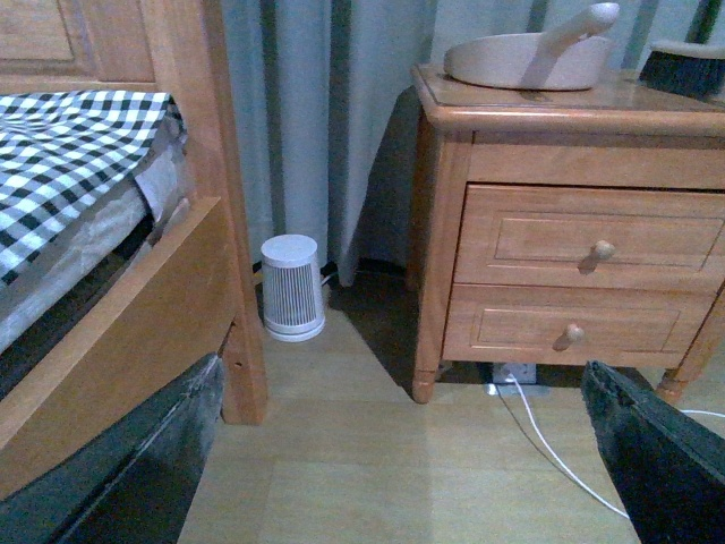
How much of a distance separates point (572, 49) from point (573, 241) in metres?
0.245

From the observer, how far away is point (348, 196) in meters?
0.896

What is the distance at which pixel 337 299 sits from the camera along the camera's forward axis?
104.5 centimetres

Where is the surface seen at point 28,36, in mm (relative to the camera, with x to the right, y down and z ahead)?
(-347, -251, 468)

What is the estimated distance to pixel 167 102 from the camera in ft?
1.398

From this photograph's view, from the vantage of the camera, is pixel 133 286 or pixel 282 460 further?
pixel 282 460

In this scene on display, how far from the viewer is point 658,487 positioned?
0.257ft

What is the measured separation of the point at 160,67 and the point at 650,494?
51.9 centimetres

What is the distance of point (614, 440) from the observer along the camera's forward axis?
89 millimetres

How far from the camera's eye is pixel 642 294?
0.626 m

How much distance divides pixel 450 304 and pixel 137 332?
440mm

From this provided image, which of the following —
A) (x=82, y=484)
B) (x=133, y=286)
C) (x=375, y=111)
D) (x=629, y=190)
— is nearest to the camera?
(x=82, y=484)

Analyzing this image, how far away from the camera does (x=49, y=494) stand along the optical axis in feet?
0.204

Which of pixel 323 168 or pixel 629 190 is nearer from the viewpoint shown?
pixel 629 190

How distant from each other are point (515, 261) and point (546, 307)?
0.091m

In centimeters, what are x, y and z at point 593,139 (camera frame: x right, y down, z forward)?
(27.0, -16.1, 52.3)

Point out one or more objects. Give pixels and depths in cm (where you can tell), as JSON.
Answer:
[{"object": "brush", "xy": [685, 68]}, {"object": "dustpan", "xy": [521, 62], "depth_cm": 59.2}, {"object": "small white ribbed appliance", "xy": [291, 287], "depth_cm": 86.7}]

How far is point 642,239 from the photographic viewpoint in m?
0.585
